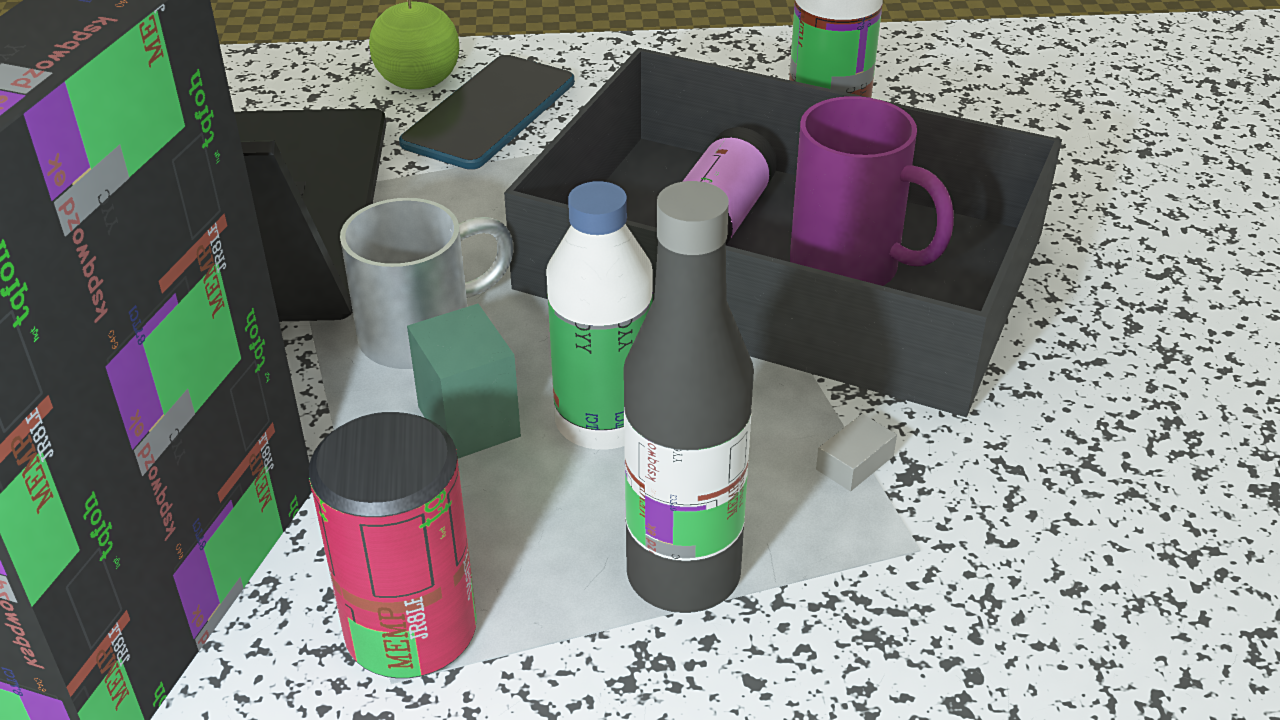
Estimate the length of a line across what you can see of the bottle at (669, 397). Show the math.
Real size ≈ 5.8 cm
Edge pixels: (624, 397), (751, 397)
Size in the image = 751 - 624 = 127 px
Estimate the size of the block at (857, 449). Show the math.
Real size ≈ 4.4 cm
Edge pixels: (826, 475), (885, 427)
Size in the image = √((885 - 826)² + (475 - 427)²) = 76 px
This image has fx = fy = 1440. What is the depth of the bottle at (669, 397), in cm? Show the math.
Depth = focal length × real size / size in the image = 1440 × 5.8 / 127 = 65.8 cm
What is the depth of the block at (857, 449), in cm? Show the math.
Depth = focal length × real size / size in the image = 1440 × 4.4 / 76 = 83.4 cm
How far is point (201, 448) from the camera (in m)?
0.676
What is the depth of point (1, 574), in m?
0.570
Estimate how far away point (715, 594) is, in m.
0.728
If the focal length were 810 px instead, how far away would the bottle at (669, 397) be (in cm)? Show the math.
Depth = focal length × real size / size in the image = 810 × 5.8 / 127 = 37.0 cm
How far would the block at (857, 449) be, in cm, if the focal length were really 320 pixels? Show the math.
Depth = focal length × real size / size in the image = 320 × 4.4 / 76 = 18.5 cm
